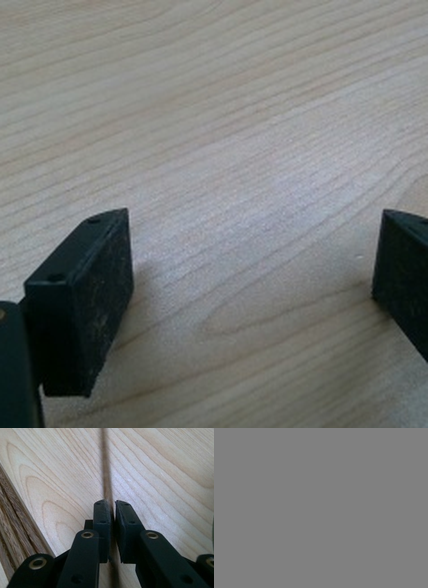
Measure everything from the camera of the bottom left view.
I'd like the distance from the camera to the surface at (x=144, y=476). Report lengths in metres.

Looks like 0.129 m.

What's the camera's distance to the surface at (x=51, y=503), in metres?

I'd estimate 0.116 m.

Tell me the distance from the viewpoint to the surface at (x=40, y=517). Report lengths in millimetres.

It's 112 mm away.

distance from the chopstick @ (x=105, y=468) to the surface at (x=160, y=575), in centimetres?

Looks like 10.0 cm.

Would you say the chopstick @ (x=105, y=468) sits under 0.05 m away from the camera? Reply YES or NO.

NO

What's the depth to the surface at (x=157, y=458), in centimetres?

Roughly 13.7 cm from the viewpoint.

